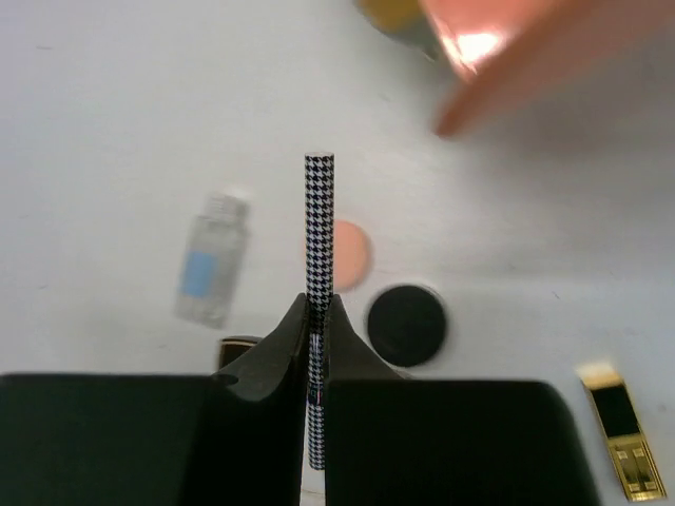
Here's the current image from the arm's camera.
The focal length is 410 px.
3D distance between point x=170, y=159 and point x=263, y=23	163mm
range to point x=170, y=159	427mm
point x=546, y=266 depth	299mm
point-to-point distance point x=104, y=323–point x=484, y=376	401mm
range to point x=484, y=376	314mm
